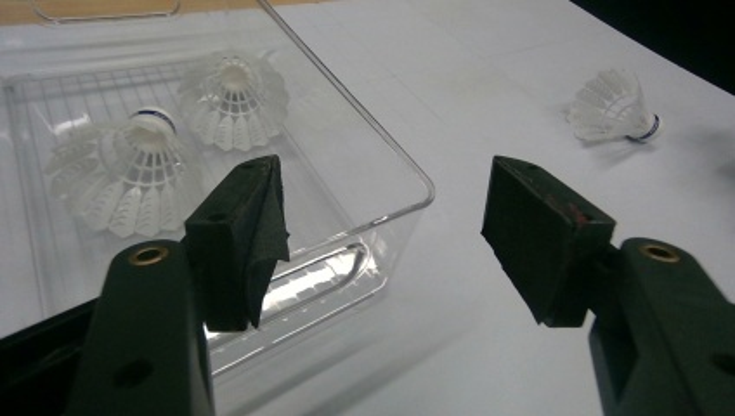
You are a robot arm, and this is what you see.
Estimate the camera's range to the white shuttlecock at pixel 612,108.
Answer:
~34.0 cm
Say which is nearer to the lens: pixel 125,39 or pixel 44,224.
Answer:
pixel 44,224
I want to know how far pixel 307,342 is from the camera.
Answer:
~17.5 cm
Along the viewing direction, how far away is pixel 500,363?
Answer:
~18.7 cm
